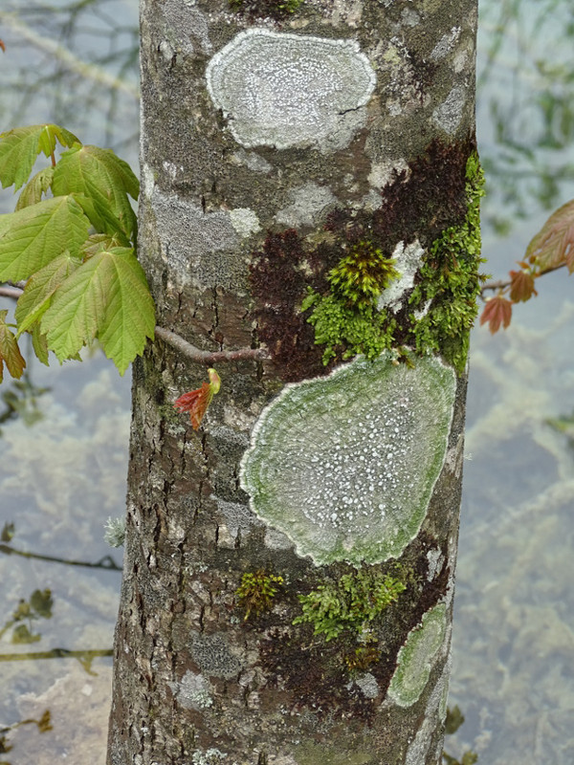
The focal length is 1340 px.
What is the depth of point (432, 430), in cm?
66.5
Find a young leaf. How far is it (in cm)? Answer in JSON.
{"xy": [126, 311], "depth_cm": 63.3}
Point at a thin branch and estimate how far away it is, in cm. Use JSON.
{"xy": [208, 354], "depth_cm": 61.9}
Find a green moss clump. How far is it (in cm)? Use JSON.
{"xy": [451, 280], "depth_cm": 63.8}
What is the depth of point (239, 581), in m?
0.663
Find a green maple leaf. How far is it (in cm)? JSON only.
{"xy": [101, 308], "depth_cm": 62.8}
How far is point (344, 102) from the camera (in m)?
0.586
